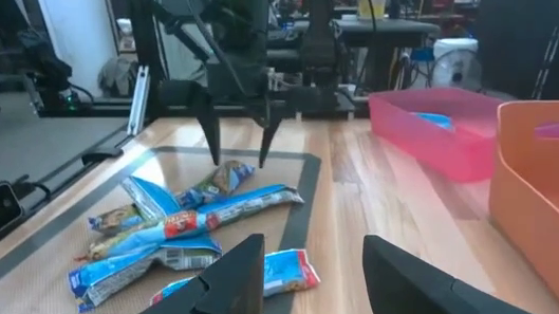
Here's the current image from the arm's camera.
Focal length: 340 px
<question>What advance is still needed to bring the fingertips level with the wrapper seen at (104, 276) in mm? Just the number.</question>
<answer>142</answer>
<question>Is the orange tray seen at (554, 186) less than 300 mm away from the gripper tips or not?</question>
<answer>Nope</answer>
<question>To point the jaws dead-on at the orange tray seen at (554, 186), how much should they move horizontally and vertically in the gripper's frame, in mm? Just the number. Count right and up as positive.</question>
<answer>(306, -83)</answer>
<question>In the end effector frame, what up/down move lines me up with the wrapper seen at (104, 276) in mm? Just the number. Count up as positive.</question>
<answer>-113</answer>
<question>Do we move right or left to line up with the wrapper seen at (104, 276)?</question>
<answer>left</answer>
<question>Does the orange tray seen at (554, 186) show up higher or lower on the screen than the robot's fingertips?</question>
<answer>Higher</answer>
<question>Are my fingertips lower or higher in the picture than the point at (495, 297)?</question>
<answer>Higher</answer>
